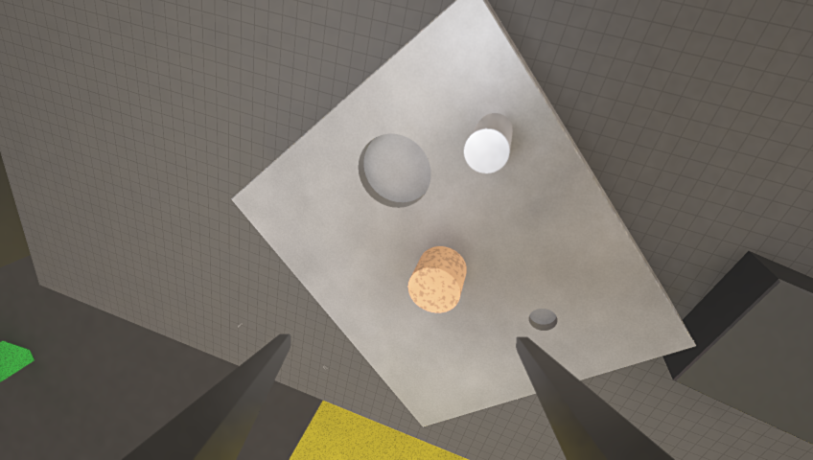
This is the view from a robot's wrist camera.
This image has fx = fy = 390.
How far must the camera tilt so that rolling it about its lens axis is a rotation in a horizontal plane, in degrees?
29°

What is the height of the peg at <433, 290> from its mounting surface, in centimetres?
2 centimetres

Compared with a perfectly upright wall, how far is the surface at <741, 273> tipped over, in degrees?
0°

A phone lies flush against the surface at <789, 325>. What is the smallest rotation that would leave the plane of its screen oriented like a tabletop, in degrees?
0°

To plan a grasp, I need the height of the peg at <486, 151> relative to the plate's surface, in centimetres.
3 centimetres

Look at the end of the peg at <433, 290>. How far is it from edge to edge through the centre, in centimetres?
2 centimetres

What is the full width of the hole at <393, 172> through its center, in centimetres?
3 centimetres

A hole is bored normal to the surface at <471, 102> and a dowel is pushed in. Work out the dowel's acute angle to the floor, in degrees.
90°

